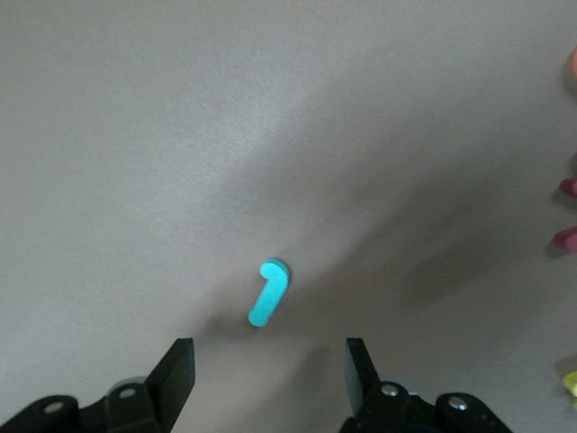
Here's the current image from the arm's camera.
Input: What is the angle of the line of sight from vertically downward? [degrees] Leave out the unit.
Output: 9
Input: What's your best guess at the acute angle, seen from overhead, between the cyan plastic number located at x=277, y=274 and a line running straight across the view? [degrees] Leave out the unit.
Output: 75
